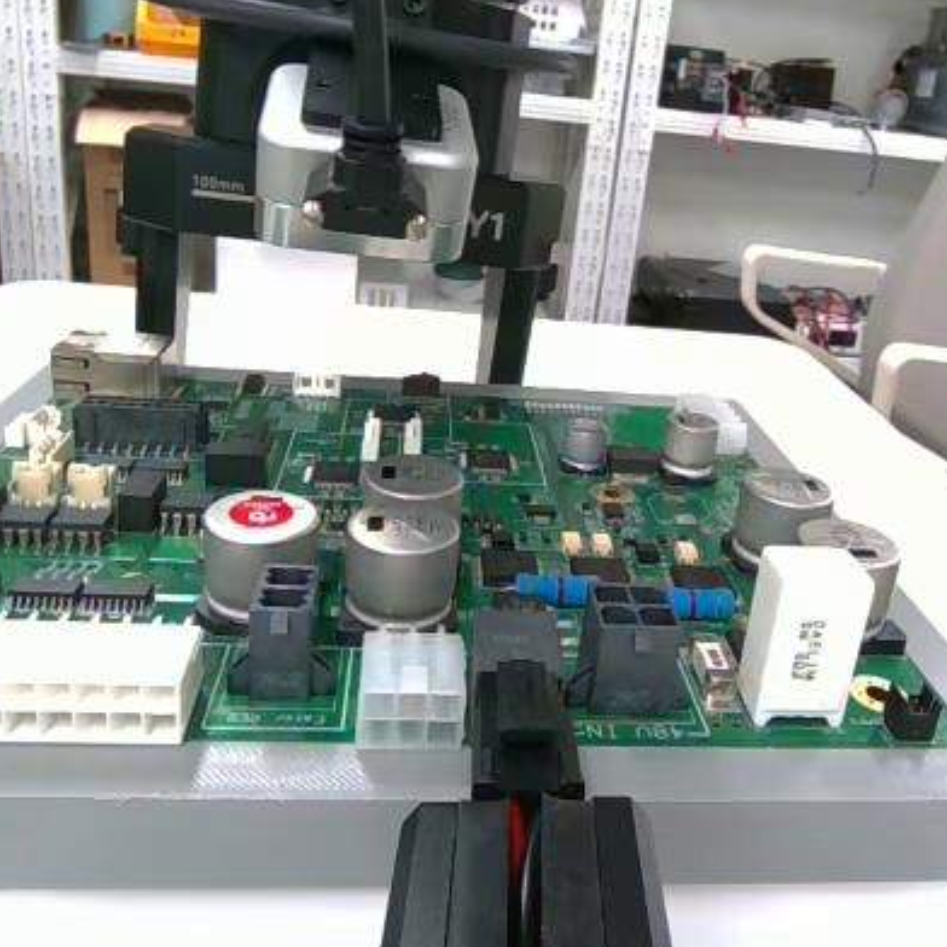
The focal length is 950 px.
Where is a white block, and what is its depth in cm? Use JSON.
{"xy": [805, 631], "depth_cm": 15.1}
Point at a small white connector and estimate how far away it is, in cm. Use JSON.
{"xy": [402, 684], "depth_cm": 13.7}
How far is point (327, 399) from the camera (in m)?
0.256
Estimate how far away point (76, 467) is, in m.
0.192
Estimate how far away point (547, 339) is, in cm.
83.7
